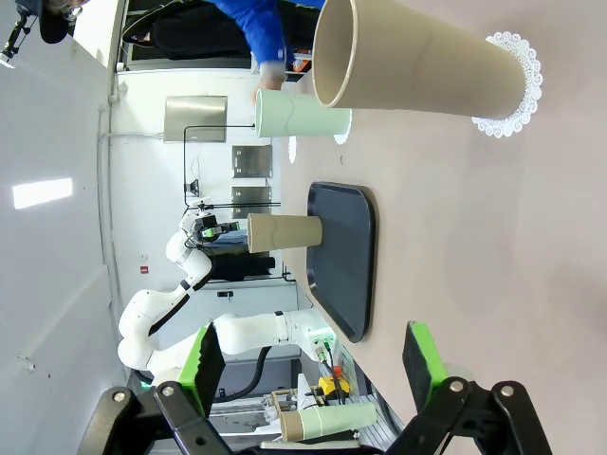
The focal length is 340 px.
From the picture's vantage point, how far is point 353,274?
0.589 meters

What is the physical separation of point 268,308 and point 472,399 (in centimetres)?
464.6

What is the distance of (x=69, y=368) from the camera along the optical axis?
97.15 inches

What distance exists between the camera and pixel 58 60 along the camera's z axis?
2.076 meters

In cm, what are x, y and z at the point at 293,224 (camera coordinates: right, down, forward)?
(-3.2, -2.7, 73.0)

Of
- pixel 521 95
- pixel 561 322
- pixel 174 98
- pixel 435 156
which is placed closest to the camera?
pixel 561 322

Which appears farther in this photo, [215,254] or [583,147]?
[215,254]

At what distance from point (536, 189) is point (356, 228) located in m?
0.358

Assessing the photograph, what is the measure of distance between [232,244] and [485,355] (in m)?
4.155

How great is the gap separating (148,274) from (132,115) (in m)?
2.033

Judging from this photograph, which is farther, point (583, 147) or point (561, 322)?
point (561, 322)

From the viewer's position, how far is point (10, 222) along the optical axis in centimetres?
174.1

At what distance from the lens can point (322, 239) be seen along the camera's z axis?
0.748 metres

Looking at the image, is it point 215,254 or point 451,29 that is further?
point 215,254

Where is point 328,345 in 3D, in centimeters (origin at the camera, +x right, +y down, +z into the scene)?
(6.5, 35.1, 107.2)

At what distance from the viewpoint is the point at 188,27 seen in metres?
1.850

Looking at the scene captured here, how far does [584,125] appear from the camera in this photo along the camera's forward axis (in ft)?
0.565

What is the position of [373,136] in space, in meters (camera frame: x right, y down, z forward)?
(0.098, -0.151, 0.499)

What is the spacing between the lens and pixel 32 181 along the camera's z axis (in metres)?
2.021

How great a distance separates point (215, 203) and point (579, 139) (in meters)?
4.264

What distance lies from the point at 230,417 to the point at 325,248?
11.309 ft

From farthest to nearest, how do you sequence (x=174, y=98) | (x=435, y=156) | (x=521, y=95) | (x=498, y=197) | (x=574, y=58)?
(x=174, y=98)
(x=435, y=156)
(x=498, y=197)
(x=521, y=95)
(x=574, y=58)

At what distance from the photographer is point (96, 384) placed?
3015 mm
